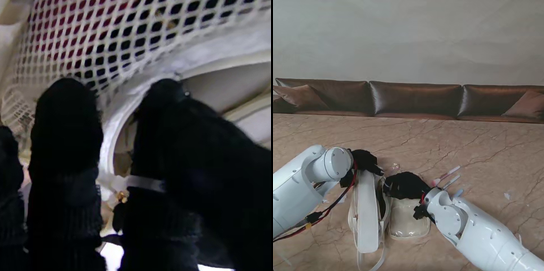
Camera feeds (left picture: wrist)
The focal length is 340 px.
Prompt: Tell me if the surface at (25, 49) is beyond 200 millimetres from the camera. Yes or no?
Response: No.

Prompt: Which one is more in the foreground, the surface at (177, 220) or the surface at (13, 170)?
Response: surface at (13, 170)

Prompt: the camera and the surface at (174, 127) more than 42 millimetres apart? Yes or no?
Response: Yes.

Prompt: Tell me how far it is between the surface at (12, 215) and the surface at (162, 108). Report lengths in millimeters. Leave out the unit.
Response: 49

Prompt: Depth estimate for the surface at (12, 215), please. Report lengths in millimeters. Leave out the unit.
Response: 79

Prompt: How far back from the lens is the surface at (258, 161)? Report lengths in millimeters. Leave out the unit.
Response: 75

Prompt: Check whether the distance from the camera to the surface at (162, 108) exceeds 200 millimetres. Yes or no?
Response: No.

